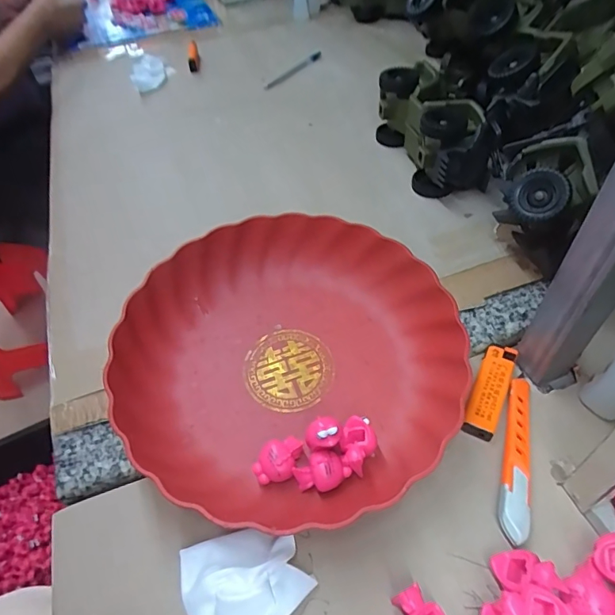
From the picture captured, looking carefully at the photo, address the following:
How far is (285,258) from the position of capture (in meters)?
0.418

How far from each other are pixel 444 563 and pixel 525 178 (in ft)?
0.957

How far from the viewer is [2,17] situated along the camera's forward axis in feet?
2.961

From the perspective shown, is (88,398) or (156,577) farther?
(88,398)

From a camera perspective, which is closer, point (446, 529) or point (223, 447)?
point (446, 529)

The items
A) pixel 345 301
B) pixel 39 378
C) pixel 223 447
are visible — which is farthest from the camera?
pixel 39 378

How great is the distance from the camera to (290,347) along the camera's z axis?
0.374 meters

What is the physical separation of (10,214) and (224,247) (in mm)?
682

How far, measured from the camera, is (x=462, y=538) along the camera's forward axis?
288 mm

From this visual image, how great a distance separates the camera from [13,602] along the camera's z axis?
0.370 metres

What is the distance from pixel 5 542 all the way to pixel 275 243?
869mm

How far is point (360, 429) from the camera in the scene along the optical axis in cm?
31.8

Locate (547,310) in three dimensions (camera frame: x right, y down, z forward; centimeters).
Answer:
(16.9, 0.2, 32.2)

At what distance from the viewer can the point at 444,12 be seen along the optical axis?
538mm

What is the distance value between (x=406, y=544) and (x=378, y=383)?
11.4 cm

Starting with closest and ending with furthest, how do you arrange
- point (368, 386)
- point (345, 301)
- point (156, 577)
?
point (156, 577) → point (368, 386) → point (345, 301)

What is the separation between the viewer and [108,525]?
11.87 inches

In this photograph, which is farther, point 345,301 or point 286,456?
point 345,301

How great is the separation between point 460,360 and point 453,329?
2.6cm

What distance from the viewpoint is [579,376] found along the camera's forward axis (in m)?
0.354

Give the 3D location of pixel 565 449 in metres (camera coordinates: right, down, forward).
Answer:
(0.181, 0.100, 0.321)

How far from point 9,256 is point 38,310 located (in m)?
0.495

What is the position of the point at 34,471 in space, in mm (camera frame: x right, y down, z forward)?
(-587, 352, 984)
